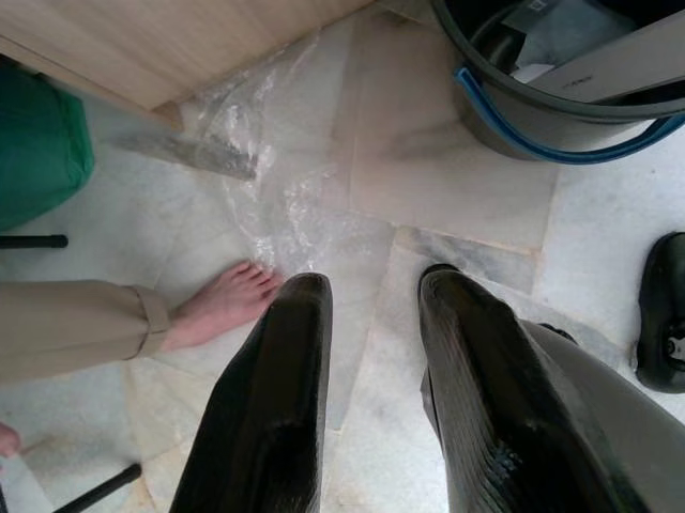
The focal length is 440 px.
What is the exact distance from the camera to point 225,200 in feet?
2.28

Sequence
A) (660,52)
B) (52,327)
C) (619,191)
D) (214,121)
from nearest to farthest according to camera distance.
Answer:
(660,52), (52,327), (619,191), (214,121)

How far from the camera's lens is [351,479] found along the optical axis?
64.0 centimetres

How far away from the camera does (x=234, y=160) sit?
686 mm

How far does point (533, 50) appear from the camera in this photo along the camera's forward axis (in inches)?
22.24

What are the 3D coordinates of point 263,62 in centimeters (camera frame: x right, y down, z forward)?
(-12.3, -28.8, 64.6)

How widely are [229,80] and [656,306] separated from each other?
66.7cm

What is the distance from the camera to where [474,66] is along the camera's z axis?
33.1 cm

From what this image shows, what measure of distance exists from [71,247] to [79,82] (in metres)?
0.41

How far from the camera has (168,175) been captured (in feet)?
2.39

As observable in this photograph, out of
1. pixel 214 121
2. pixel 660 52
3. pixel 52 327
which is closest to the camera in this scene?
pixel 660 52

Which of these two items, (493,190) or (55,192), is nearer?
(493,190)

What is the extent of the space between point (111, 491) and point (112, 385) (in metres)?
0.17

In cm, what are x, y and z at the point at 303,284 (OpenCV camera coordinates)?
(-0.9, 0.6, 8.7)

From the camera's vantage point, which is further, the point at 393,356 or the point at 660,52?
the point at 393,356

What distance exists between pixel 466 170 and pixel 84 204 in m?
0.68

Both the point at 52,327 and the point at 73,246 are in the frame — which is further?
the point at 73,246

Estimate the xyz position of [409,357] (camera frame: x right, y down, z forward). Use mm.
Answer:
(89, 145, 623)

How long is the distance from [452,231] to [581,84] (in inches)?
10.06

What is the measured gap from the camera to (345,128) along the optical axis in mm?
646

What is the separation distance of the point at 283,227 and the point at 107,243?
34.8 centimetres

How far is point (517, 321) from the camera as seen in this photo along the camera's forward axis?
0.243 ft

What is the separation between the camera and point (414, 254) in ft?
2.05
